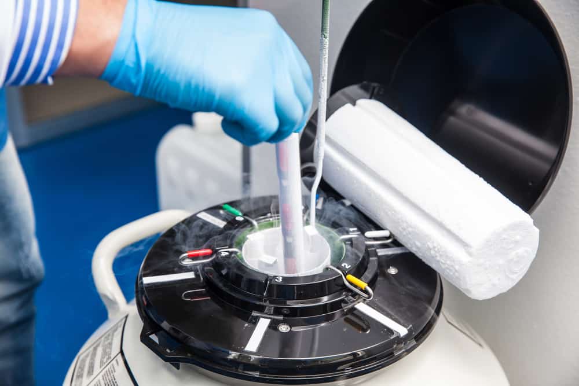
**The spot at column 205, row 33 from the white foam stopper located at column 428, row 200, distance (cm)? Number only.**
25

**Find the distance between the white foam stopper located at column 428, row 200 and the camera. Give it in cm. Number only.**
74

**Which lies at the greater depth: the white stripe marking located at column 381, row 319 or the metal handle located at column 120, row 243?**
metal handle

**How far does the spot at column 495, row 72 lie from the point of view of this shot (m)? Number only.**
0.86

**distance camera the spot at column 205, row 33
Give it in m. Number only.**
0.69

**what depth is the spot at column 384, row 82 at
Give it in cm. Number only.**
94

